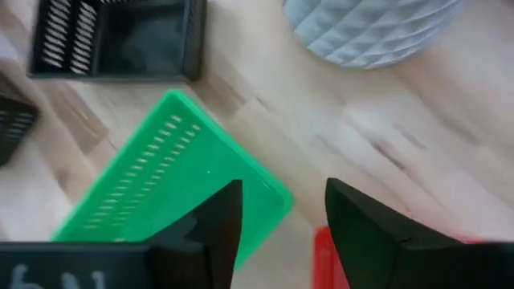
My fingers vs the black basket at (125,39): how far apart, left to right? Tell me briefly.
Answer: Close to 15 centimeters left.
If the gripper were to line up with the green basket at (181,159), would it shift left or right? Tell me briefly.
Answer: Left, judging by the image.
quick one: wrist camera frame, up or down for the fingers to point at the black basket at (125,39)
Tell me briefly.
Answer: Should be up.
Would the gripper still be short of the green basket at (181,159) after advancing 8.2 centimeters in the direction it points? (yes/no)
Answer: Yes.
